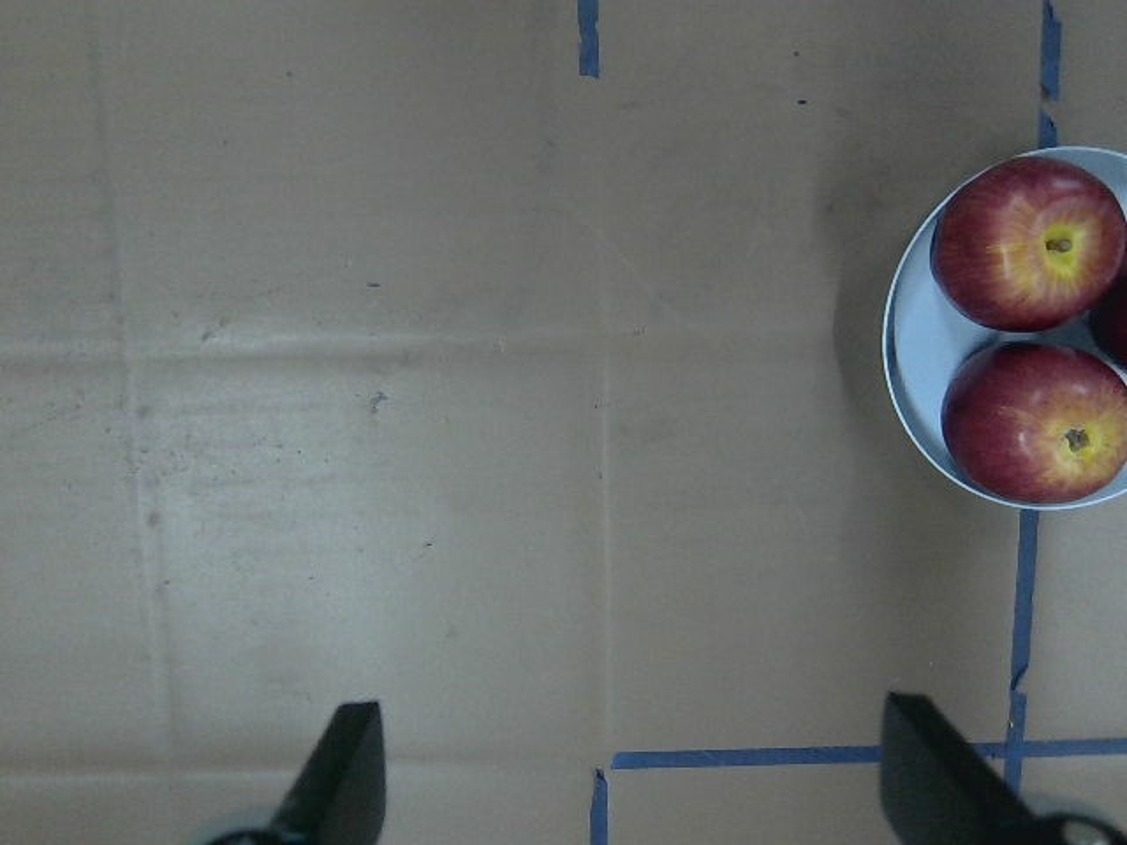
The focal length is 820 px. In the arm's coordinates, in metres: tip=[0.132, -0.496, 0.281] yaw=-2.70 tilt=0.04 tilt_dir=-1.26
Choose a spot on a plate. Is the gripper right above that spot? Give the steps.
Plate: at (928, 338)
Going straight down, the gripper lands at: (588, 493)
Gap right in the picture ≈ 0.179 m
Gap up in the picture ≈ 0.080 m
Picture right, in the arm's axes = (cos(yaw), sin(yaw)) = (cos(-2.70), sin(-2.70)) = (-0.904, -0.427)
Picture up, in the arm's axes = (-sin(yaw), cos(yaw)) = (0.427, -0.904)
Move = gap right * picture right + gap up * picture up = 0.179 * (-0.904, -0.427) + 0.080 * (0.427, -0.904) = (-0.128, -0.149) m
Target = tip + move = (0.132, -0.496) + (-0.128, -0.149) = (0.004, -0.645) m
Distance to move = sqrt((-0.128)^2 + (-0.149)^2) = 0.196 m
Lined up (within 0.02 m)? 0.196 >= 0.02, so no
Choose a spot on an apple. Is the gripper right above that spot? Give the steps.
Apple: at (1031, 236)
Going straight down, the gripper lands at: (588, 493)
Gap right in the picture ≈ 0.196 m
Gap up in the picture ≈ 0.122 m
Picture right, in the arm's axes = (cos(yaw), sin(yaw)) = (cos(-2.70), sin(-2.70)) = (-0.904, -0.427)
Picture up, in the arm's axes = (-sin(yaw), cos(yaw)) = (0.427, -0.904)
Move = gap right * picture right + gap up * picture up = 0.196 * (-0.904, -0.427) + 0.122 * (0.427, -0.904) = (-0.125, -0.194) m
Target = tip + move = (0.132, -0.496) + (-0.125, -0.194) = (0.007, -0.690) m
Distance to move = sqrt((-0.125)^2 + (-0.194)^2) = 0.231 m
Lined up (within 0.02 m)? 0.231 >= 0.02, so no
